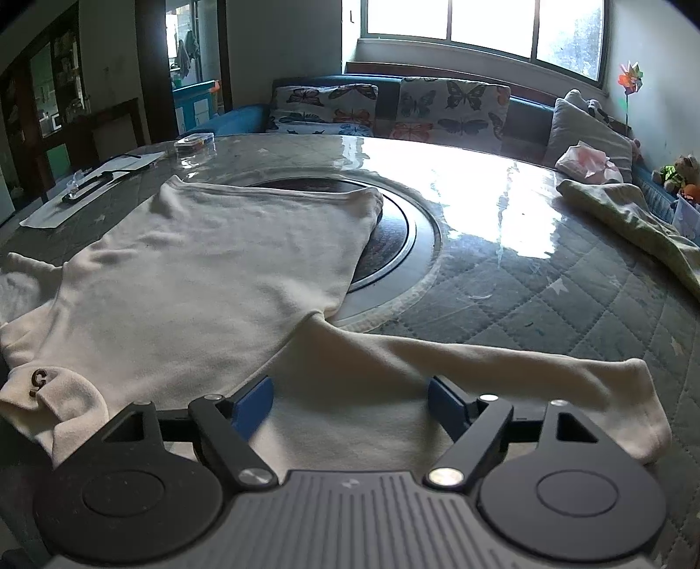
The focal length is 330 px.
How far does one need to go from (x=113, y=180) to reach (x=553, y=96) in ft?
8.092

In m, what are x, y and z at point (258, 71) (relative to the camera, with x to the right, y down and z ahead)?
(-0.600, -1.521, 1.655)

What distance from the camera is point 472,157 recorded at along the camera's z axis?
0.487m

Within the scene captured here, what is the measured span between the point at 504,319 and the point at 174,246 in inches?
11.45

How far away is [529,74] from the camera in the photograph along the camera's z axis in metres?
1.722

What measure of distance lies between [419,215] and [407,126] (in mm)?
1534

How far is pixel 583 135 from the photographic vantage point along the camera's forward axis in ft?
4.274

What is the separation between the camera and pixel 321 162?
0.440m

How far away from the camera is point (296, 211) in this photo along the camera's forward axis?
322mm

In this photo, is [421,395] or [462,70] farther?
[462,70]

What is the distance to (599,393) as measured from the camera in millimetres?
151

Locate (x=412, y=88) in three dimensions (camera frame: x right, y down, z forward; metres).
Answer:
(0.339, -1.180, 1.466)

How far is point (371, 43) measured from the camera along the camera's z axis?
185.8 centimetres

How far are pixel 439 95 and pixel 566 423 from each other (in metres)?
1.837

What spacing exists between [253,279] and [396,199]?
0.636 ft

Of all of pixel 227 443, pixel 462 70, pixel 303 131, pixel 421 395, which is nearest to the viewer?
pixel 227 443

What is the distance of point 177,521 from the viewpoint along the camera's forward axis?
0.037m

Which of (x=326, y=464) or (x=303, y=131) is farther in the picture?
(x=303, y=131)

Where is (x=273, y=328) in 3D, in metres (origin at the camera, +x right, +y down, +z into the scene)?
(-0.047, 0.014, 0.193)

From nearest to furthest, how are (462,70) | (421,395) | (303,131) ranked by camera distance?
(421,395)
(303,131)
(462,70)

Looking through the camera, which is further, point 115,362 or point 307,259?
point 307,259

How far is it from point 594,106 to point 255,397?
230.1 cm

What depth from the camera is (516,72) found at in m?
1.740
